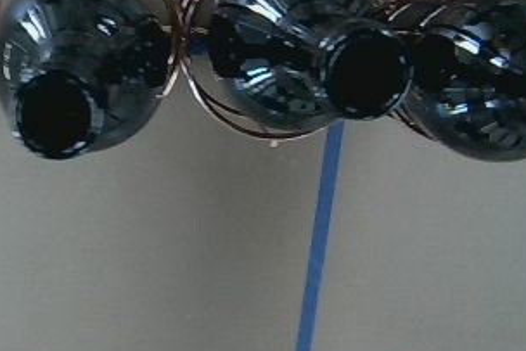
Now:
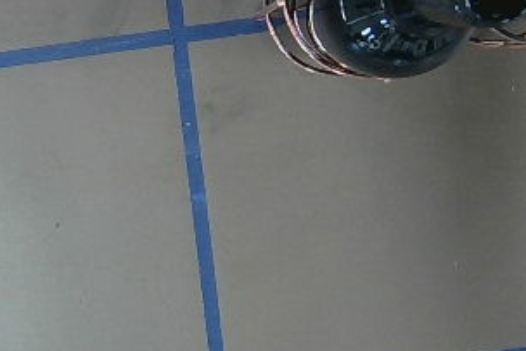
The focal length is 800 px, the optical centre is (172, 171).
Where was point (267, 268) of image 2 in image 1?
out of view
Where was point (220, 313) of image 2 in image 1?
out of view
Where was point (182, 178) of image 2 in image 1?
out of view
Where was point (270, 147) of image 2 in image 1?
[21, 160]
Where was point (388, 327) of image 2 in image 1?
out of view
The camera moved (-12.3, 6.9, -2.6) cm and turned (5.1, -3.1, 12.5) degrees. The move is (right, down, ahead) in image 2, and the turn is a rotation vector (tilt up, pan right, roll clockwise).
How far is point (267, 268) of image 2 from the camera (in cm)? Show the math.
Same point in image 1: out of view, so can't triangulate
Depth: about 52.4 cm
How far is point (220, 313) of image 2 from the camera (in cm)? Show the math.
Same point in image 1: out of view, so can't triangulate
Depth: about 52.8 cm
